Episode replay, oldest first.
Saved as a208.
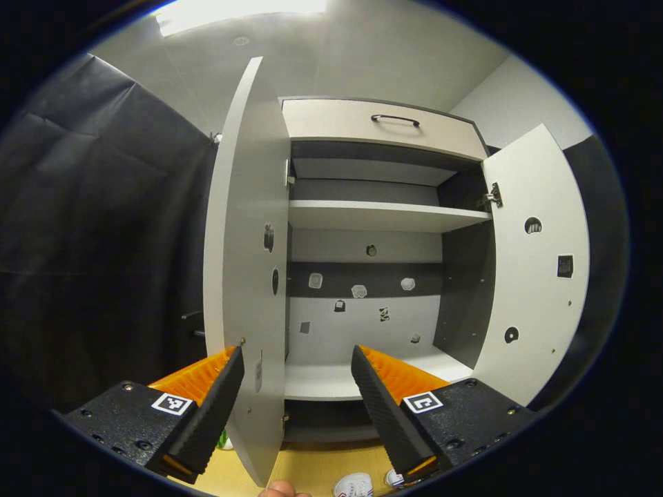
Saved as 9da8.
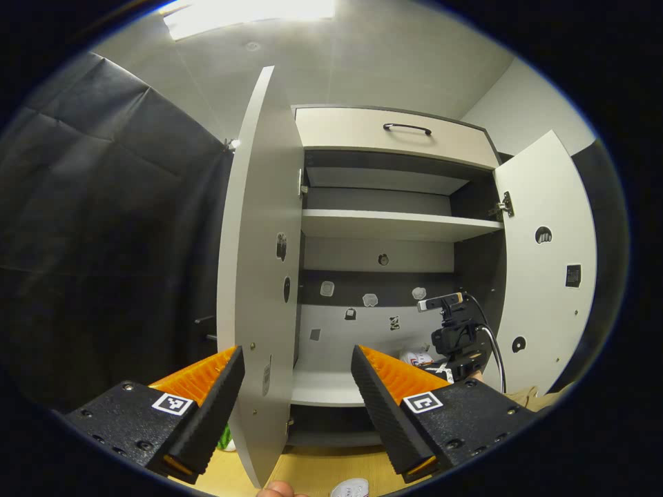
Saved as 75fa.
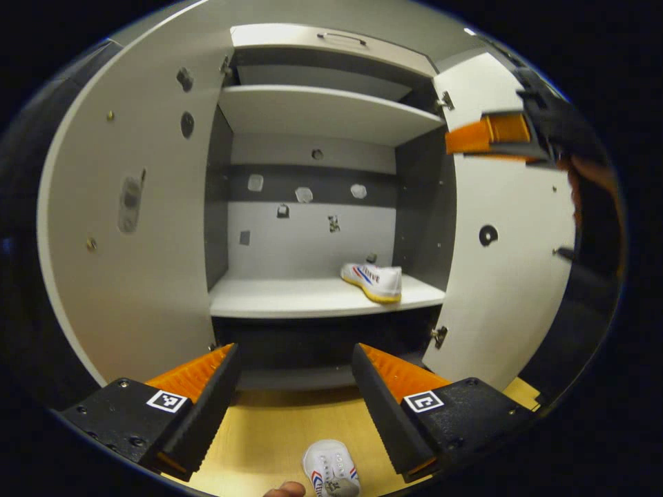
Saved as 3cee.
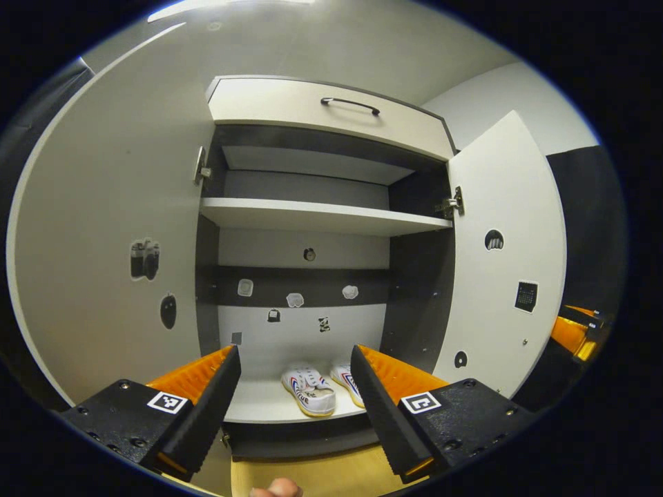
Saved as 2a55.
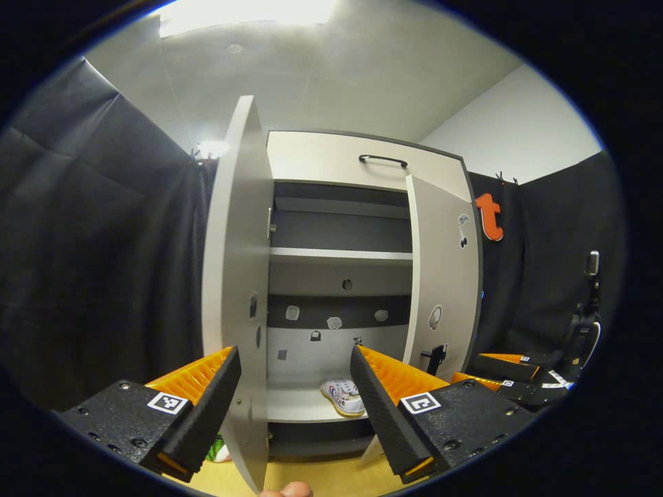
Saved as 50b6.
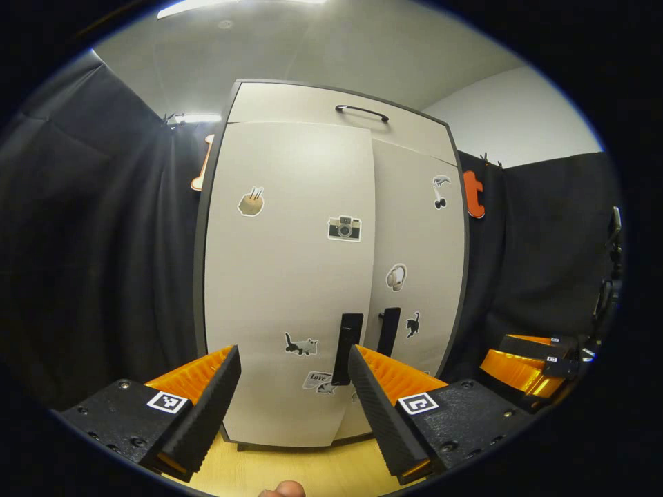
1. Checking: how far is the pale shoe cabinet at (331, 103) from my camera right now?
Approximately 14.0 inches
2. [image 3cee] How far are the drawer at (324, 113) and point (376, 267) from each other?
Approximately 18.3 inches
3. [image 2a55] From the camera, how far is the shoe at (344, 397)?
Approximately 16.6 inches
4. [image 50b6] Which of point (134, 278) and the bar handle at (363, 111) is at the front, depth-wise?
The bar handle at (363, 111)
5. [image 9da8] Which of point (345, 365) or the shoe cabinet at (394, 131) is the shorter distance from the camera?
The shoe cabinet at (394, 131)
